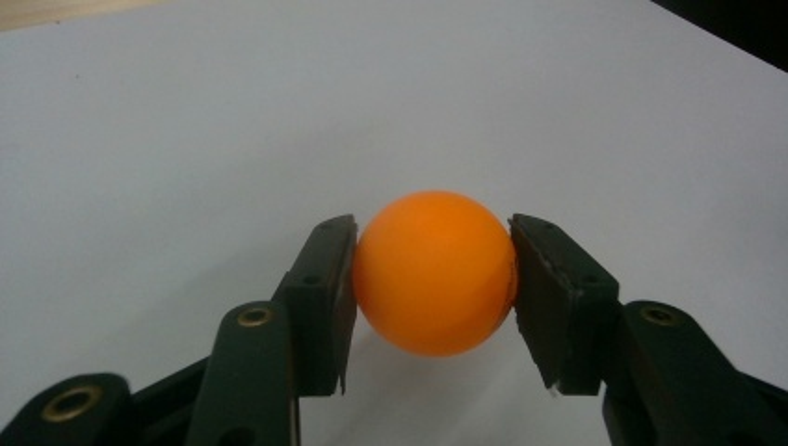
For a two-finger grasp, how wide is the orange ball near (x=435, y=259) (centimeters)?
3.3 centimeters.
